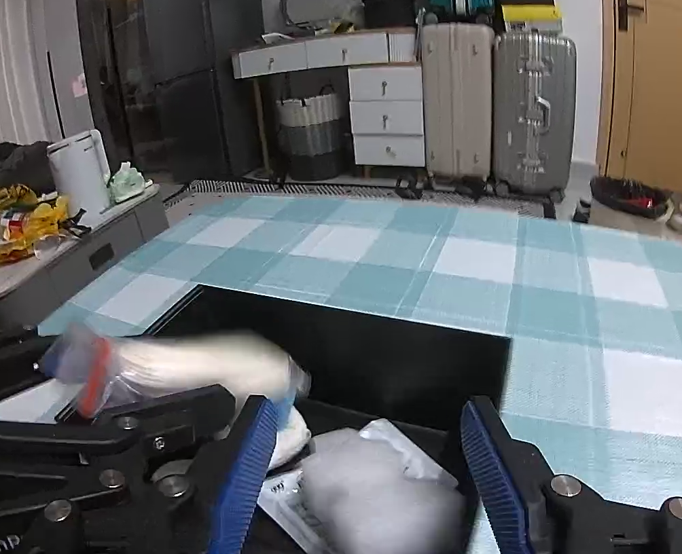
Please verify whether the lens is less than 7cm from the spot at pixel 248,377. No
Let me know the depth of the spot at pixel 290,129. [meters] It's about 2.00m away.
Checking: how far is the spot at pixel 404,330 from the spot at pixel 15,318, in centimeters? ~89cm
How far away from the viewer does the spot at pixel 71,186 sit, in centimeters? I'd estimate 90cm.
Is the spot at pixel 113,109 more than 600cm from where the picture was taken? No
